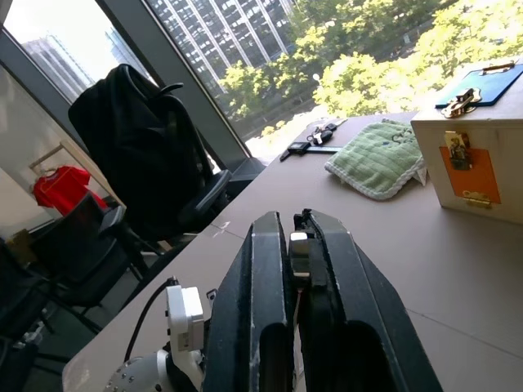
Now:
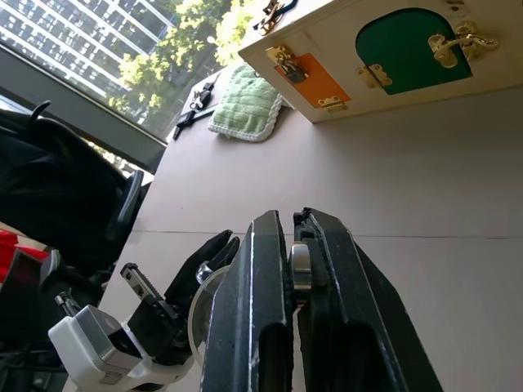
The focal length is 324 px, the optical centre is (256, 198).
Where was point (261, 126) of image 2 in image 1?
[384, 188]
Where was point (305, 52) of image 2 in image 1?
[482, 148]
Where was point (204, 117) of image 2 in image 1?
[319, 153]
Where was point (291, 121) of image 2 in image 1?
[415, 194]
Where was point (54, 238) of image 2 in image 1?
[131, 199]
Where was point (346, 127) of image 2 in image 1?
[480, 223]
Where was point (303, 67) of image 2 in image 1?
[471, 158]
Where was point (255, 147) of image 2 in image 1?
[369, 203]
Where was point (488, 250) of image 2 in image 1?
out of view
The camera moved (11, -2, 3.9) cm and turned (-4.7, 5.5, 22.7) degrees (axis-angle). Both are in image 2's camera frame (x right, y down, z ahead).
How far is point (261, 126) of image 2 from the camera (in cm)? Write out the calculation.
Same point in image 1: (384, 188)
Lens distortion: small
Without the rotation = (384, 188) rotated by (4.7, -5.5, -22.7) degrees = (333, 121)
Shift in x = 333 - 261 = 72 px
Pixels from centre = 333 - 256 = 77 px
Depth = (focal length × move right - pixels from centre × move ahead) / shift = (324 × 11 - 77 × 3.9) / 72 = (3564 - 300.3) / 72 = 3263.7 / 72 = 45.3 cm
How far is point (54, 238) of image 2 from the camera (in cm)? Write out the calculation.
Same point in image 1: (131, 199)
Lens distortion: small
Without the rotation = (131, 199) rotated by (4.7, -5.5, -22.7) degrees = (100, 229)
Shift in x = 100 - 54 = 46 px
Pixels from centre = 100 - 256 = -156 px
Depth = (focal length × move right - pixels from centre × move ahead) / shift = (324 × 11 - (-156) × 3.9) / 46 = (3564 - (-608.4)) / 46 = 4172.4 / 46 = 90.7 cm
